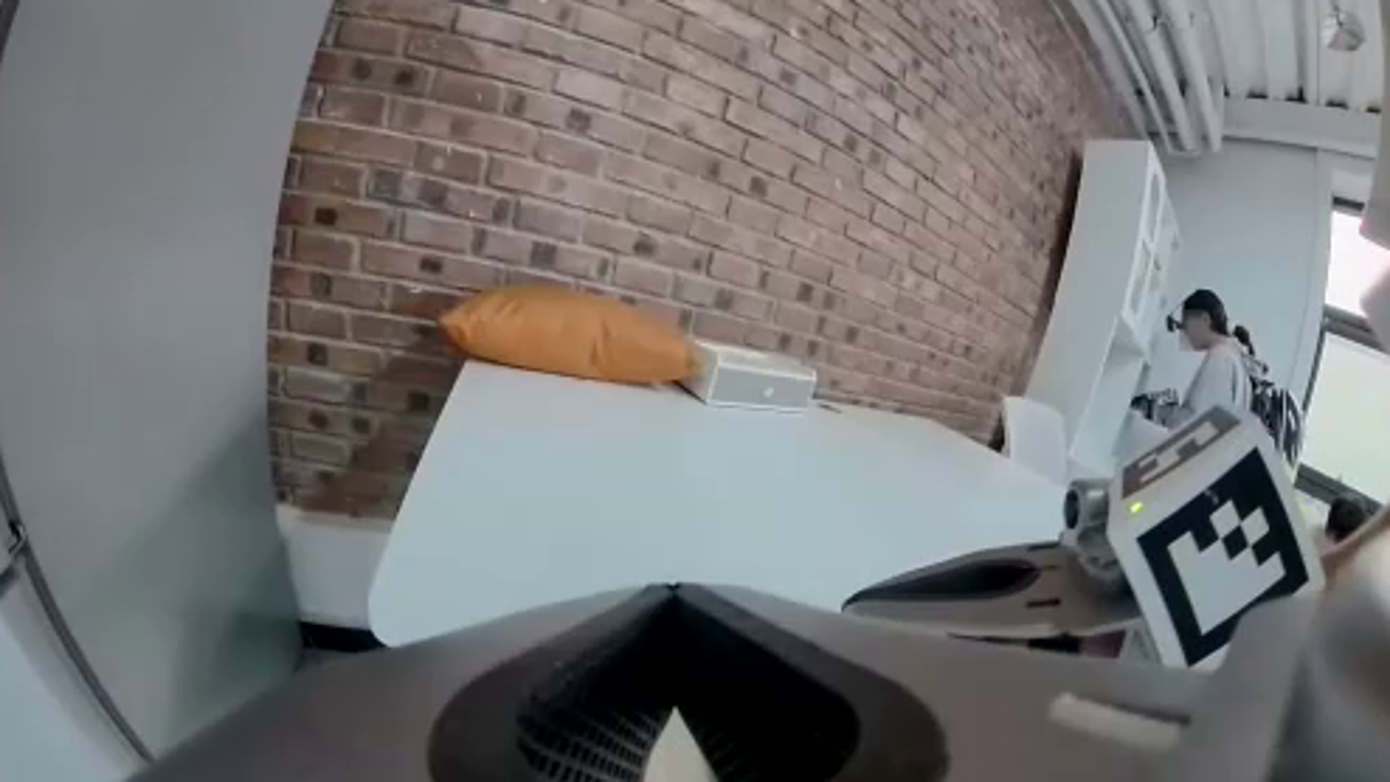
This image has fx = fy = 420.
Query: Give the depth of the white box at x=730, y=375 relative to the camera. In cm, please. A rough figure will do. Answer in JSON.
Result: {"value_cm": 69}
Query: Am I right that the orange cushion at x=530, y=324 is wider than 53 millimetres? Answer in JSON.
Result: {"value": true}
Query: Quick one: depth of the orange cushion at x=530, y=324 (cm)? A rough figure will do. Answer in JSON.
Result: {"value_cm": 56}
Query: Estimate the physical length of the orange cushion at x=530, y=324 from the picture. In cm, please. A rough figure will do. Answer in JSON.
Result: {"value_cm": 35}
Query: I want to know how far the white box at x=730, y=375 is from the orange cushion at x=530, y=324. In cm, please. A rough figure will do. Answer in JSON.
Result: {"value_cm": 32}
